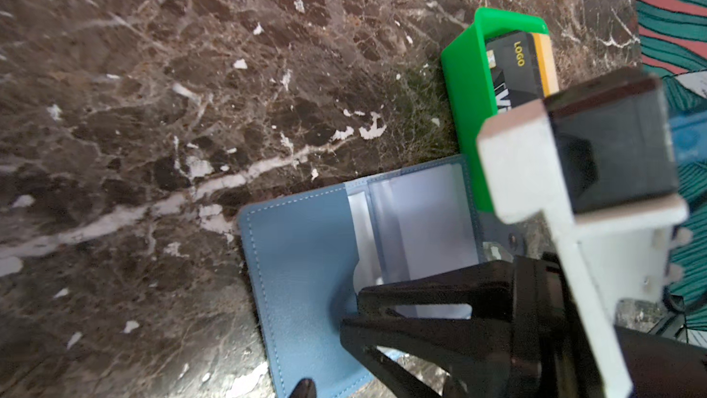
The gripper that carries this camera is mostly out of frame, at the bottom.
To point straight at the small bright-green plastic tray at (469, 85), the robot's hand shifts in its camera picture up.
The small bright-green plastic tray has a depth from the camera of 218 mm.
Laterally, the small bright-green plastic tray lies away from the gripper tips by 67 mm to the right.
